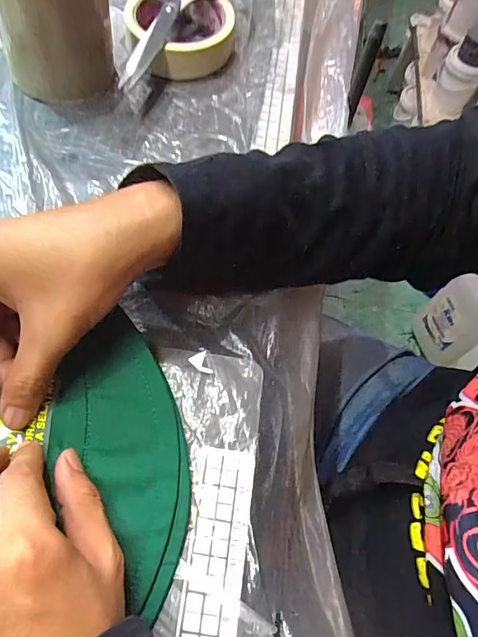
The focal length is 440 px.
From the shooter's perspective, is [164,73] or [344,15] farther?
[344,15]

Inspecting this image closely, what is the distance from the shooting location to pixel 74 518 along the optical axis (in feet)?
0.650

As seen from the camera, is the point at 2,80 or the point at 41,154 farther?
the point at 2,80

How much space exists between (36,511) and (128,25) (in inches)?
16.20

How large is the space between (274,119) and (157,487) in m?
0.332

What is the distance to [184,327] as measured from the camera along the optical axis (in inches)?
12.08

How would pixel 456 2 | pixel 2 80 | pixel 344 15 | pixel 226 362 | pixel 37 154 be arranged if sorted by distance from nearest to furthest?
pixel 226 362 < pixel 37 154 < pixel 2 80 < pixel 344 15 < pixel 456 2

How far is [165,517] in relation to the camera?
0.743 feet

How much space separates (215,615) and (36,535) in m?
0.113

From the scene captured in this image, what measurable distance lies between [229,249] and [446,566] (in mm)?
240

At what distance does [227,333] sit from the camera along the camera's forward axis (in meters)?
0.304

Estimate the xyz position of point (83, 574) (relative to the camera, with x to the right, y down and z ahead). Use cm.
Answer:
(-6.7, 11.0, 16.6)

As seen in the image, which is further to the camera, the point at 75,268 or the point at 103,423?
the point at 103,423

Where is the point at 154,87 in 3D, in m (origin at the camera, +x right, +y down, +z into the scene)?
(-0.077, -0.195, 0.421)

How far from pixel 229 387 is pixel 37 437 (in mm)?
121

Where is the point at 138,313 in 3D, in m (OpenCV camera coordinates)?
(-0.071, -0.001, 0.307)

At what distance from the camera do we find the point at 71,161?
0.367 meters

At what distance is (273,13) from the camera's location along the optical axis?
50.4 cm

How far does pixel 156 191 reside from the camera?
242 mm

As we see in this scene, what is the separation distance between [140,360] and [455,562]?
22.7 centimetres

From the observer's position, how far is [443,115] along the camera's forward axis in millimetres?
1590

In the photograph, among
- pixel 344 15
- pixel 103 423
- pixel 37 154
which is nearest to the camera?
pixel 103 423

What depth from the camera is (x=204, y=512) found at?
23.9cm
